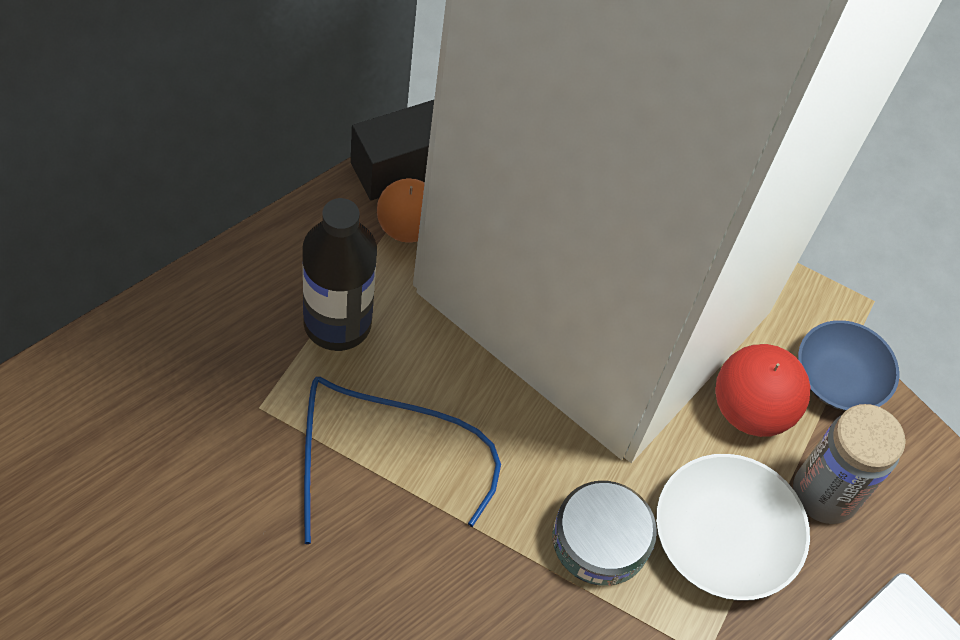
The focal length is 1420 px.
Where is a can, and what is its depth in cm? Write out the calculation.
Location: (604, 533)
Edges: (580, 579), (626, 487)
Size in the image = sqrt((626 - 580)**2 + (579 - 487)**2) = 103 px
True size ~ 8.8 cm
Distance = focal length * true size / size in the image = 1420 * 8.8 / 103 = 121.3 cm
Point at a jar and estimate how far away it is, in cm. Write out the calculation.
Location: (849, 463)
Edges: (821, 440), (876, 487)
Size in the image = sqrt((876 - 821)**2 + (487 - 440)**2) = 72 px
True size ~ 5.8 cm
Distance = focal length * true size / size in the image = 1420 * 5.8 / 72 = 114.4 cm
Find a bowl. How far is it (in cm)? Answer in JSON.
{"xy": [848, 365], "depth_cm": 133.1}
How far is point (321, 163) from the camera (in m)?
1.834
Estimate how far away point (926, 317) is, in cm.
229.6
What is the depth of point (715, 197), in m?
0.929
